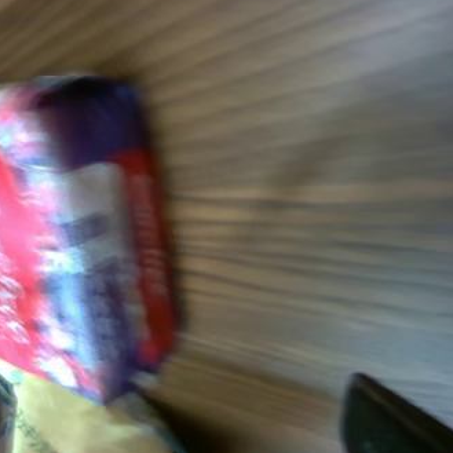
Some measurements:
fingertips to the packet at (21, 159) under 0.2 m? Return JSON.

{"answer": true}

